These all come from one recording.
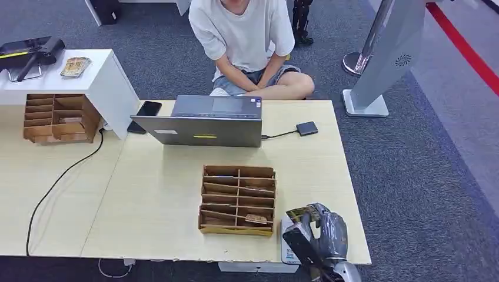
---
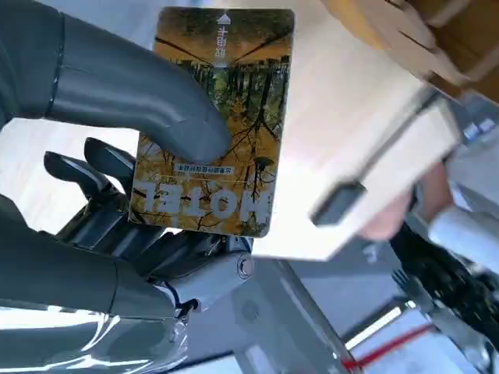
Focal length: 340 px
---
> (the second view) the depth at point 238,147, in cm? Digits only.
11.7
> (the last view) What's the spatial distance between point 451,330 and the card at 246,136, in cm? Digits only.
193.8
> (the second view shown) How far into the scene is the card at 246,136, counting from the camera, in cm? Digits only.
11.7
